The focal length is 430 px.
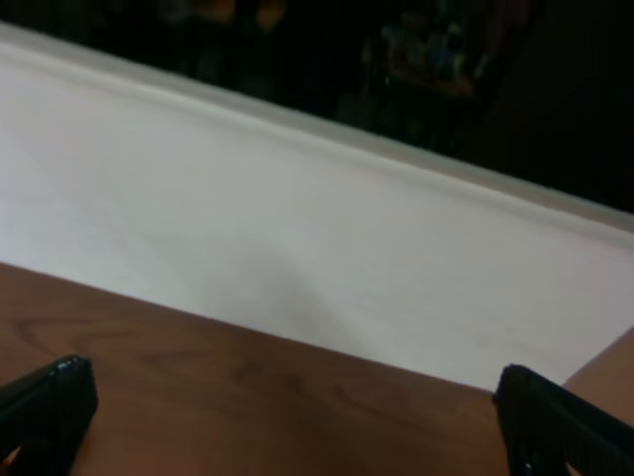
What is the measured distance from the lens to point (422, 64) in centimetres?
161.1

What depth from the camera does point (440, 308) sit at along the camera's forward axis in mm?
687

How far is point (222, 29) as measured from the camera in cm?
156.5

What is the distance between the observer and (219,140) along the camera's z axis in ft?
1.736

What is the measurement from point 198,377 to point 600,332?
2.059 ft

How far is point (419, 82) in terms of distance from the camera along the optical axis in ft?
5.388

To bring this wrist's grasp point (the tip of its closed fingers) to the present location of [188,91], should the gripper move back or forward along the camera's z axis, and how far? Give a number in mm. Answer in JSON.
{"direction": "forward", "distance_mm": 413}

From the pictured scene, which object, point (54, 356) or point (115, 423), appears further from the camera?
point (54, 356)

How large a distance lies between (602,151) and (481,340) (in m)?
0.977

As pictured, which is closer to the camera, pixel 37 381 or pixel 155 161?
pixel 37 381

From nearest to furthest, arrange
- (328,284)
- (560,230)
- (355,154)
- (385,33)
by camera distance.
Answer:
(355,154)
(560,230)
(328,284)
(385,33)

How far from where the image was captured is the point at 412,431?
0.686 m

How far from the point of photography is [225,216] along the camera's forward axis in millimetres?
601

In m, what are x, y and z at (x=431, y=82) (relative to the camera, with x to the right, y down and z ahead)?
(0.428, -0.584, 1.632)

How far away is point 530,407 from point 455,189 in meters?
0.500

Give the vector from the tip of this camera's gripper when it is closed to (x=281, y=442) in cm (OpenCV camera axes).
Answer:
(-4.4, 25.6, 51.1)

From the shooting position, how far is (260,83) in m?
1.684

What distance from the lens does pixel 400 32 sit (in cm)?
157.5

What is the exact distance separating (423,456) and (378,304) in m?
0.237

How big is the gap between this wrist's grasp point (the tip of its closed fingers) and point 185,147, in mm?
494

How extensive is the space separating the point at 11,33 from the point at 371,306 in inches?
23.88

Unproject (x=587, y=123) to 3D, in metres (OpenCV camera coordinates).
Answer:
(0.837, -0.355, 1.368)

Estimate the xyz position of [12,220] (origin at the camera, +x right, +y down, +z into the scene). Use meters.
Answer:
(-0.461, -0.027, 0.619)

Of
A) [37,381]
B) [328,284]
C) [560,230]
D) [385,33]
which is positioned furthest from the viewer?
[385,33]

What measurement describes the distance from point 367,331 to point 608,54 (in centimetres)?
119.1

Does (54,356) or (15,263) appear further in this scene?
(15,263)

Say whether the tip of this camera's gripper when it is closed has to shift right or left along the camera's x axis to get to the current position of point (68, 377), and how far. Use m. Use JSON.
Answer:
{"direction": "left", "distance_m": 0.045}
